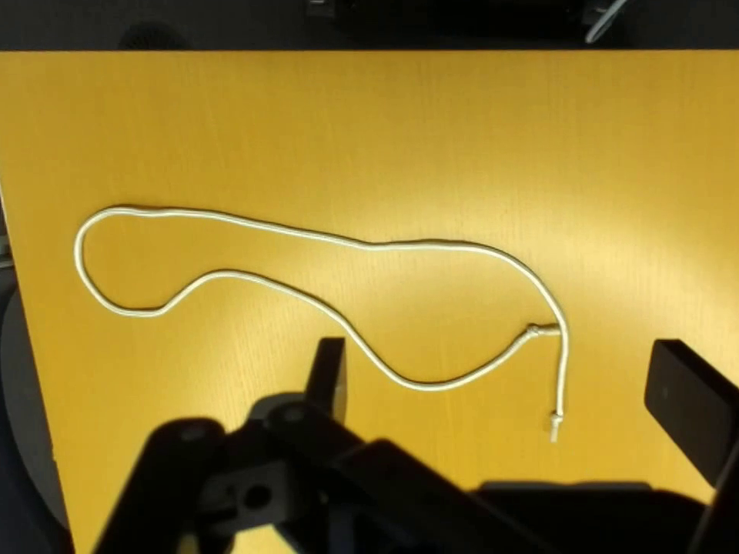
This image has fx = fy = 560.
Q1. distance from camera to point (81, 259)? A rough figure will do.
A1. Its depth is about 22in.

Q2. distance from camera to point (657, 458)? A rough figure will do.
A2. Its depth is about 21in.

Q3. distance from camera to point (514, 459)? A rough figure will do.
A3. Its depth is about 22in.

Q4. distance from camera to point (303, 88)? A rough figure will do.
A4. Its depth is about 19in.

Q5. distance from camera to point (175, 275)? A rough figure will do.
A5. Its depth is about 22in.

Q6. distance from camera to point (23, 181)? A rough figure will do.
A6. Its depth is about 22in.

